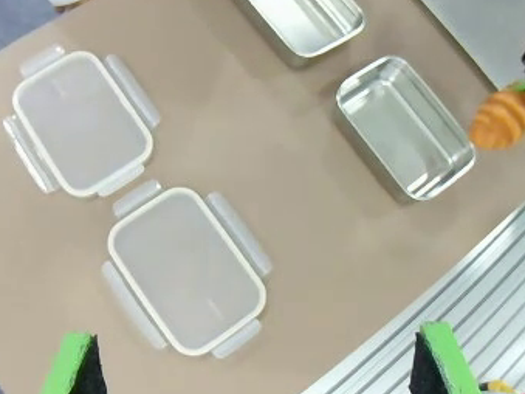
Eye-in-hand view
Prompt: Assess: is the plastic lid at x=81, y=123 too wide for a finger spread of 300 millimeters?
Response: no

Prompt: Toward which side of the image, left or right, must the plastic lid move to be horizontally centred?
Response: right

